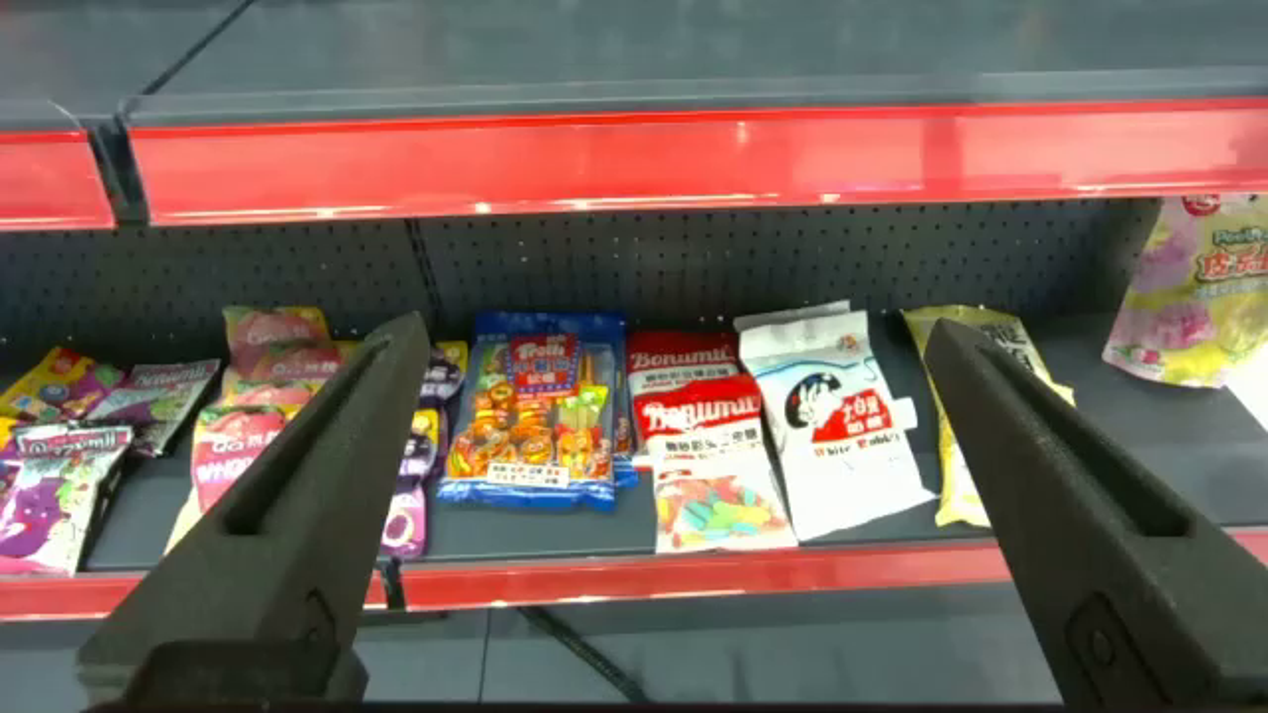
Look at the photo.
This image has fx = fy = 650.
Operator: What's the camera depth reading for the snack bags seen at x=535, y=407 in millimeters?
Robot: approximately 649 millimetres
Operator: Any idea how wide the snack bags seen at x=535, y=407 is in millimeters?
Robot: approximately 163 millimetres
